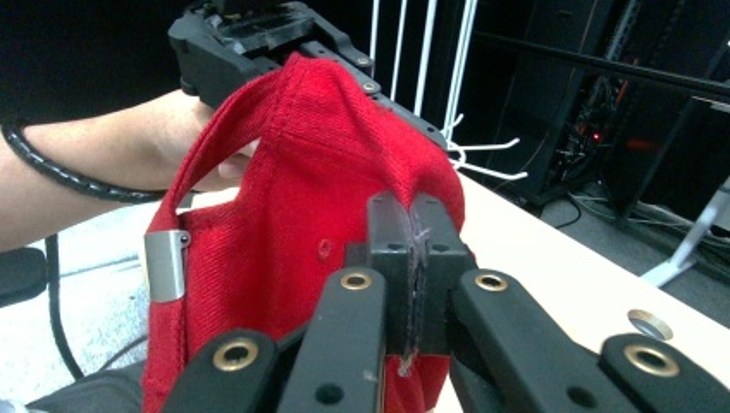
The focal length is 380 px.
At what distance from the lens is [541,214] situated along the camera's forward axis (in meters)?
1.868

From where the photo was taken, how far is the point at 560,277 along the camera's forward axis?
533 mm

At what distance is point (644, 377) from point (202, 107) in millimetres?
198

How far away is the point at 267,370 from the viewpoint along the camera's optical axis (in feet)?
0.174

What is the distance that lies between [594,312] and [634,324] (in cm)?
4.6

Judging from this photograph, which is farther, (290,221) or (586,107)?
(586,107)

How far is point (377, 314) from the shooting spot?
0.062 meters

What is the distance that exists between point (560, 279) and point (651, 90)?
1.625m

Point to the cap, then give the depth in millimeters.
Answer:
[293, 214], 120 millimeters

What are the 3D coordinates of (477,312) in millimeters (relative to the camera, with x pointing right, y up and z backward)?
(19, -18, -63)

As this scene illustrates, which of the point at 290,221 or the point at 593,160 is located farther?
the point at 593,160

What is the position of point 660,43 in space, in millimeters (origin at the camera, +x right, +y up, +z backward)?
(1362, 747, -1709)

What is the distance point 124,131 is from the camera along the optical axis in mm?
230

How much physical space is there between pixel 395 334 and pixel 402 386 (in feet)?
0.077

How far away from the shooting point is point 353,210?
4.78 inches

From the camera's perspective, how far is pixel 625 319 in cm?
47.5

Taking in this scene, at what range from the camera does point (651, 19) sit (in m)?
1.729

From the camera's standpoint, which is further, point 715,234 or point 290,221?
point 715,234

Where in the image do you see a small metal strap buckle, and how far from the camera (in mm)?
(164, 264), 98 mm
